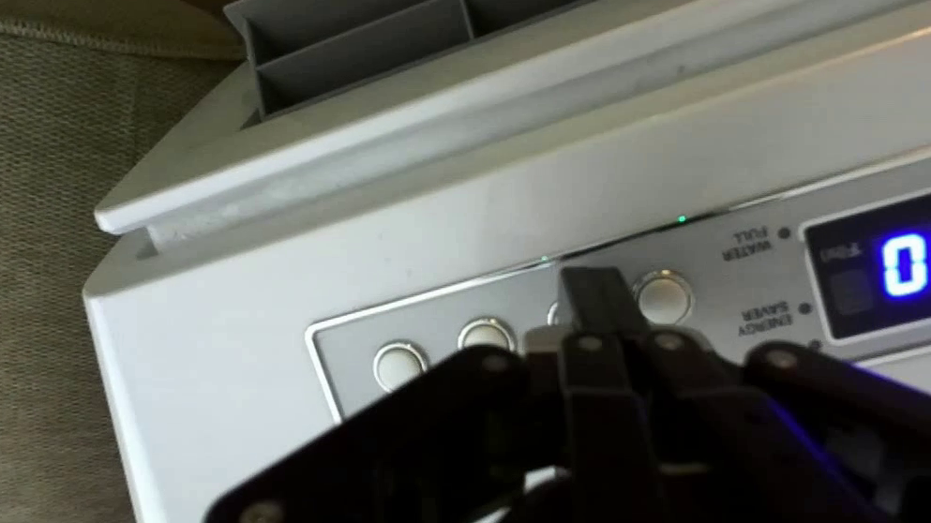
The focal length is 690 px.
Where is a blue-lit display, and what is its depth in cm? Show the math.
Position in the image: (908, 262)
Opposite edges: (891, 204), (919, 319)
Span in pixels = sqrt((919 - 891)**2 + (319 - 204)**2) = 118 px
Physical span ~ 3.0 cm
Distance = focal length * physical span / span in pixels = 690 * 3.0 / 118 = 17.5 cm
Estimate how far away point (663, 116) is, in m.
0.172
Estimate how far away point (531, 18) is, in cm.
23.3
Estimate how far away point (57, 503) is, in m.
0.423
